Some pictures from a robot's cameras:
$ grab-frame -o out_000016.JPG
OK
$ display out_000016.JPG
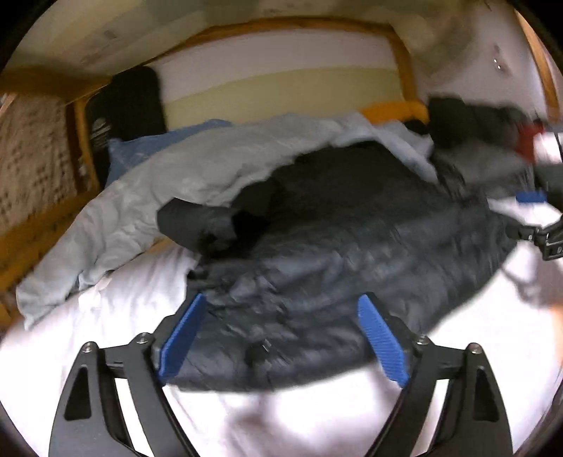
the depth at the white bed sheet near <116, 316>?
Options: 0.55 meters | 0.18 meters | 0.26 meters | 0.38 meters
0.26 meters

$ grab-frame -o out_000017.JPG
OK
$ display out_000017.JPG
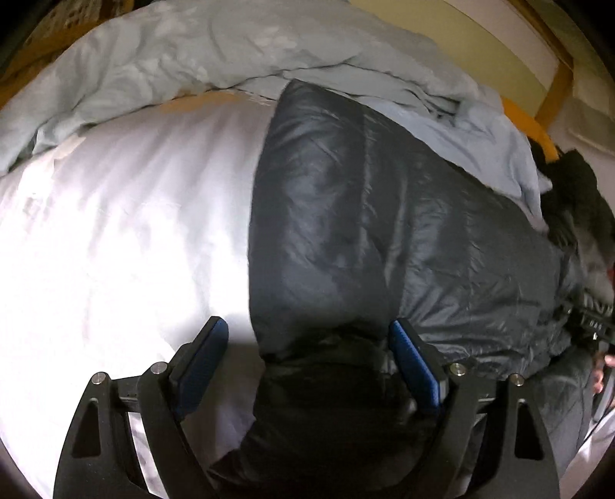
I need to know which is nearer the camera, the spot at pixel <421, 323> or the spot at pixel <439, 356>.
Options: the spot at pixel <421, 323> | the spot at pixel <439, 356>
the spot at pixel <439, 356>

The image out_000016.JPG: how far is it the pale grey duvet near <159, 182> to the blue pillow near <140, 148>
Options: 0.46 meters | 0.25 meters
0.46 meters

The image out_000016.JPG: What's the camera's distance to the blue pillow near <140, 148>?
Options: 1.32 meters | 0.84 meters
0.84 meters

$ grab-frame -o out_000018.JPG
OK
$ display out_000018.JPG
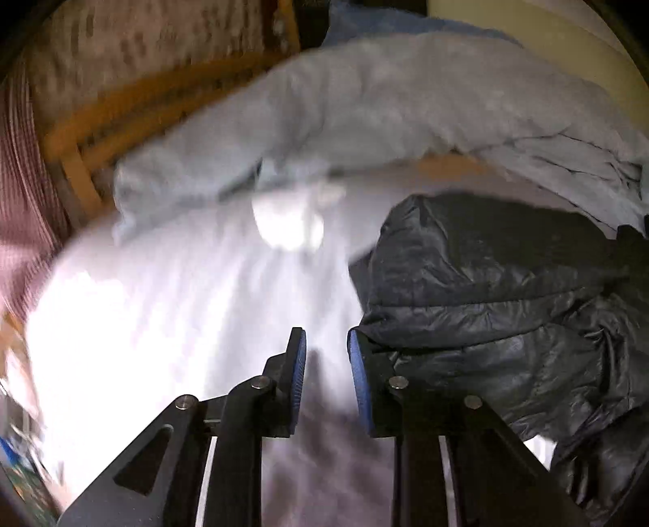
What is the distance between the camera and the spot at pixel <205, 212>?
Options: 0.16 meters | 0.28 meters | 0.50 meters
0.28 meters

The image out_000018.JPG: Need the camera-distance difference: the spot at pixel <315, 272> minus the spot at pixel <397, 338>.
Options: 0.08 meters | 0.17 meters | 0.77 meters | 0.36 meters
0.08 meters

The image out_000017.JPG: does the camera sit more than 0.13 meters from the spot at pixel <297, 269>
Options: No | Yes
No

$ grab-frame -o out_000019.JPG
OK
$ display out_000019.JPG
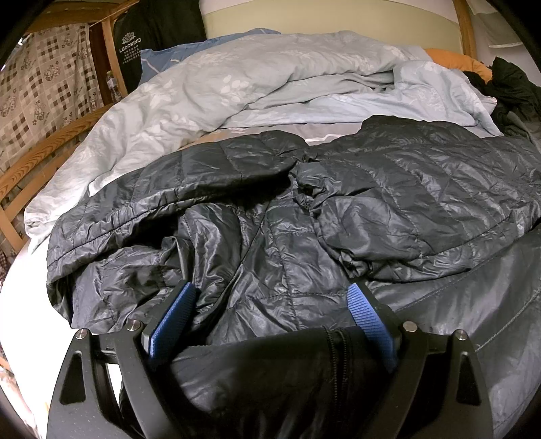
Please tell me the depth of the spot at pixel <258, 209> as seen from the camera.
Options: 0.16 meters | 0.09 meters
0.16 meters

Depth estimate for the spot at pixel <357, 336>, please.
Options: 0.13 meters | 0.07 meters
0.07 meters

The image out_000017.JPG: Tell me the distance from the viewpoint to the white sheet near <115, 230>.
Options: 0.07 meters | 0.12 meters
0.12 meters

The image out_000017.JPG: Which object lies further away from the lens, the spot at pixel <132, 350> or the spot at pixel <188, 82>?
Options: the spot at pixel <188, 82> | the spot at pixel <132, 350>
the spot at pixel <188, 82>

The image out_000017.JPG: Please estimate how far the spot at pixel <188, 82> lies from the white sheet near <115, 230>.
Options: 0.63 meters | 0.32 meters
0.32 meters

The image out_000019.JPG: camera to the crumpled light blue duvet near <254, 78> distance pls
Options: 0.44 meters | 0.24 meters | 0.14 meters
0.44 meters

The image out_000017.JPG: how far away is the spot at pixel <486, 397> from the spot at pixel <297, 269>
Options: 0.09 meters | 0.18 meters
0.09 meters

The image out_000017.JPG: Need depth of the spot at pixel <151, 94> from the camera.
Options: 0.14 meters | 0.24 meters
0.24 meters

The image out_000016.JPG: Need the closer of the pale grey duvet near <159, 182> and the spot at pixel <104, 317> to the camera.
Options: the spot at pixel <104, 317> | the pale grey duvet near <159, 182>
the spot at pixel <104, 317>

